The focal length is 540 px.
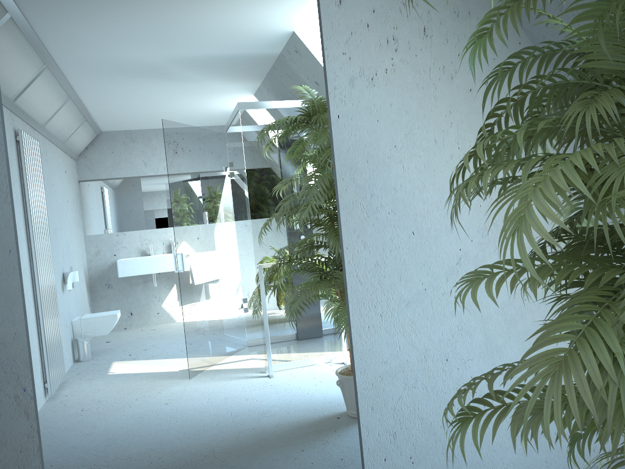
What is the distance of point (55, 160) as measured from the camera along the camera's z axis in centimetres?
178

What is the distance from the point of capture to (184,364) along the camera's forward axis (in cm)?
189

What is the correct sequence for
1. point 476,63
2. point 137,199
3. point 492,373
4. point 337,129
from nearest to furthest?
1. point 492,373
2. point 137,199
3. point 337,129
4. point 476,63

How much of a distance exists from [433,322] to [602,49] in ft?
4.12

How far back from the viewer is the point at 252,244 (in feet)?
6.40

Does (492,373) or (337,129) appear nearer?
(492,373)

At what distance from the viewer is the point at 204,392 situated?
191 centimetres

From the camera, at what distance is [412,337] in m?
2.10

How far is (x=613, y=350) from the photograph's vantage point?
841 millimetres

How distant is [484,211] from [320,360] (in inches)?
34.7

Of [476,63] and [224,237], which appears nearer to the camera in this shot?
[224,237]

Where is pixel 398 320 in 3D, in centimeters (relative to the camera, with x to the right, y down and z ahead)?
(33, 33, 208)

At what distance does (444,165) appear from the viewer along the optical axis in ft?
6.99

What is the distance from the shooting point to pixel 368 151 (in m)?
2.05

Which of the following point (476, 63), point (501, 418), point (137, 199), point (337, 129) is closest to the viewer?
point (501, 418)

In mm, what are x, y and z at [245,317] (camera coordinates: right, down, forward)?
(-242, 297, 1946)

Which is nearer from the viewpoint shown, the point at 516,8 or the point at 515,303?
the point at 516,8

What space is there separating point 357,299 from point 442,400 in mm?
541

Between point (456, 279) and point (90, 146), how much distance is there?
4.71 ft

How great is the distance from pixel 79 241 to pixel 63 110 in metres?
0.44

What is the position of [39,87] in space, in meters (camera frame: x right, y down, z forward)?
(-0.89, -0.48, 1.77)

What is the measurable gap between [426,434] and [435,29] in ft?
5.20

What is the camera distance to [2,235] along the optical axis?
5.67ft
